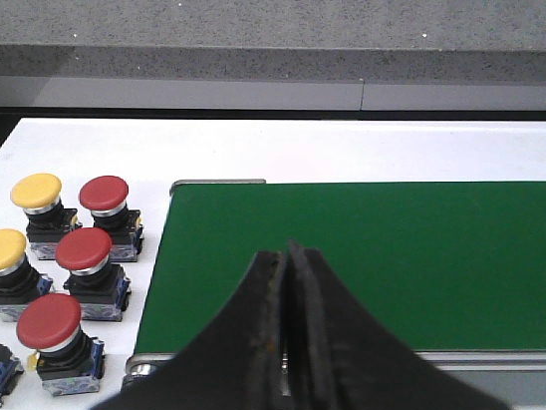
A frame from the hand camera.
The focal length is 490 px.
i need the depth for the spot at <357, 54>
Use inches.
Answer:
It's about 20 inches away.
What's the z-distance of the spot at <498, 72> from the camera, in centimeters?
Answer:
Close to 53 centimeters.
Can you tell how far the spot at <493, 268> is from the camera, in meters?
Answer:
Approximately 0.34 meters.
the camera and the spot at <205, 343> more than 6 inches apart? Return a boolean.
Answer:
False
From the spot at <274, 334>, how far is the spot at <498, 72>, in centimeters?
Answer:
That's roughly 54 centimeters.
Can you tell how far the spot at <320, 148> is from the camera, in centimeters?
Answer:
55 centimeters.
